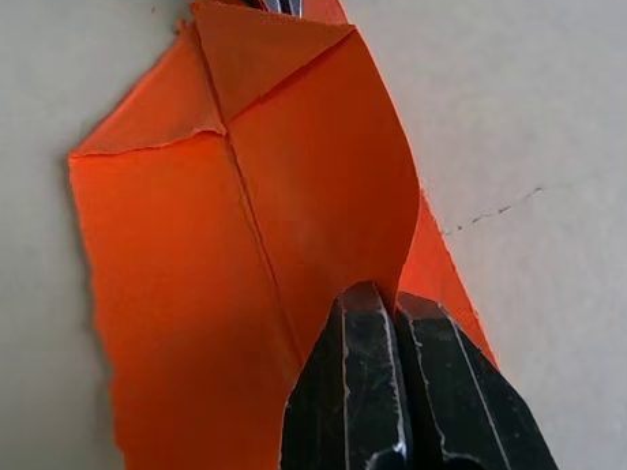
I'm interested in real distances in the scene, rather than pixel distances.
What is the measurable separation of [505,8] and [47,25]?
119mm

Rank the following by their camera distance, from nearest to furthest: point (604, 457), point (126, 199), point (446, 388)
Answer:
1. point (446, 388)
2. point (604, 457)
3. point (126, 199)

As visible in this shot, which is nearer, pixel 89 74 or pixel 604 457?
pixel 604 457

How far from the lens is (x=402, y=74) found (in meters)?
0.13

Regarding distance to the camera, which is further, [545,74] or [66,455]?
[545,74]

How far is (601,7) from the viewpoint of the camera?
5.32 inches

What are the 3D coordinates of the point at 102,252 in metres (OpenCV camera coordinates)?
(-0.047, 0.004, 0.121)

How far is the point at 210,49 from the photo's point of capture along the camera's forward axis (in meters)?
0.14

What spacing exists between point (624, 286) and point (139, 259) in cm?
10.8

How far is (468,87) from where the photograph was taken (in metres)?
0.13

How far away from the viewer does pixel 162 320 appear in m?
0.12

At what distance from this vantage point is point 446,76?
5.18 inches

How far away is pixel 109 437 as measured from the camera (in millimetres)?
103

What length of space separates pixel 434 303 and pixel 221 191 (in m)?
0.06

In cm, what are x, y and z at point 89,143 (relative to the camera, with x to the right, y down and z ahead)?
(-5.4, -2.2, 13.1)

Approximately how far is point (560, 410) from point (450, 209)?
0.159 ft

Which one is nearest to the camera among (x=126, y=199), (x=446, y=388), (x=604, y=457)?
(x=446, y=388)

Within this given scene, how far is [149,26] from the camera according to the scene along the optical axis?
144mm

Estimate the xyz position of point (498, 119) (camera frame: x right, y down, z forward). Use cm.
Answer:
(4.5, -2.8, 12.8)

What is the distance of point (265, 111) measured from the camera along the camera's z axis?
12.7 centimetres

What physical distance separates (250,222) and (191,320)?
0.03 m

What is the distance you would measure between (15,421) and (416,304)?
80 mm

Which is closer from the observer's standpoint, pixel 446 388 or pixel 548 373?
pixel 446 388
